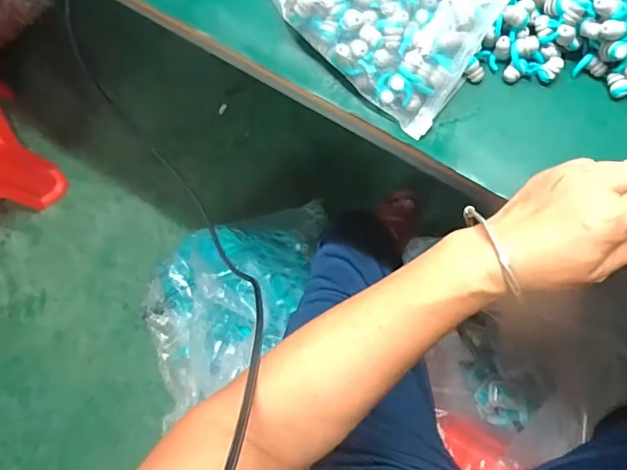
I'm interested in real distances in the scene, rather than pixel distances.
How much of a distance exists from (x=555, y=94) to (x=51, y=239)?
114.7 cm

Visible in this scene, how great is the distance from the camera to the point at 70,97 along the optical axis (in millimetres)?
1265

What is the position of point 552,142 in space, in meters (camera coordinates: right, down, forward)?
(0.179, -0.069, 0.336)

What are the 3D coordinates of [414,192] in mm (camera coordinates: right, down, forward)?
(243, -103, 1110)

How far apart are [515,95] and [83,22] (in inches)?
47.45

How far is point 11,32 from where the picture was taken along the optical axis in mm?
1148

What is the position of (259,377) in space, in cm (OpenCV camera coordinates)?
(-3.0, 8.6, 31.3)

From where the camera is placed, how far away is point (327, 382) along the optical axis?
11.48 inches

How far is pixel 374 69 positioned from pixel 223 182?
31.83 inches

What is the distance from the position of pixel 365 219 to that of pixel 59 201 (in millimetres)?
826

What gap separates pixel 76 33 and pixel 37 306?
65.2 cm

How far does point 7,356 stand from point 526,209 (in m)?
1.22

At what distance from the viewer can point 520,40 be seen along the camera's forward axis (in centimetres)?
32.9

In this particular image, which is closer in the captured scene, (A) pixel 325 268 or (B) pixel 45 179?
(A) pixel 325 268

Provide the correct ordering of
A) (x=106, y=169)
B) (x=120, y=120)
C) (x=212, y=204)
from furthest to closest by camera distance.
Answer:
(x=120, y=120)
(x=106, y=169)
(x=212, y=204)

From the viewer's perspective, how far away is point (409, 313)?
0.29 metres

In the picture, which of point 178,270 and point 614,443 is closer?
point 614,443

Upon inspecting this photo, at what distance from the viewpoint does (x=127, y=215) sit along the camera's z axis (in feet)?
3.74

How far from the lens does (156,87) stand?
1.37m

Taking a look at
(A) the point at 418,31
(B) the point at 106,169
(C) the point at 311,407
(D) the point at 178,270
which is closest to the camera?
(C) the point at 311,407

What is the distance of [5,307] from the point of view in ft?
3.94

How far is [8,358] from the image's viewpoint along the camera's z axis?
3.842 ft

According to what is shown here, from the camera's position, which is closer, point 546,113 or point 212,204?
point 546,113
